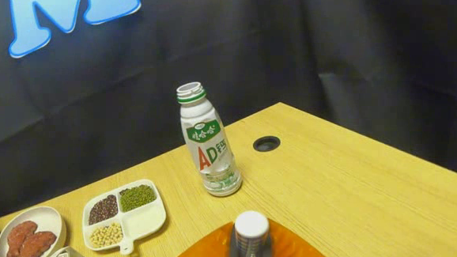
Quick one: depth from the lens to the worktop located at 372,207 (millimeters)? 297mm
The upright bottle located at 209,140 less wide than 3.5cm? no
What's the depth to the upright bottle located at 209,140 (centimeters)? 33.1cm
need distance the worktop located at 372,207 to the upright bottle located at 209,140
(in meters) 0.237m
